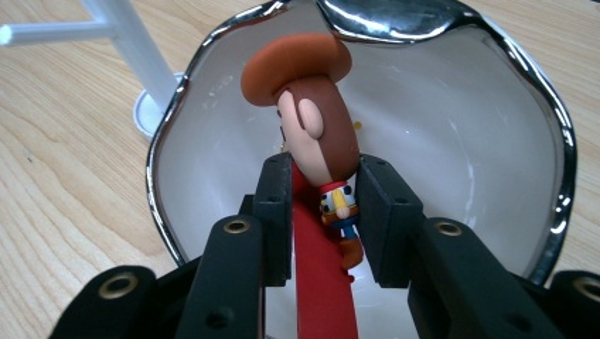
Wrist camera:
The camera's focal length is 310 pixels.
> How far into the scene is point <91, 82>, counting from the camera? [centimeters]
approx. 25.1 centimetres
> What distance is point <525, 195> from the camera at? [centimeters]
approx. 9.7 centimetres
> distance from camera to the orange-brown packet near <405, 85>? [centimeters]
not in frame
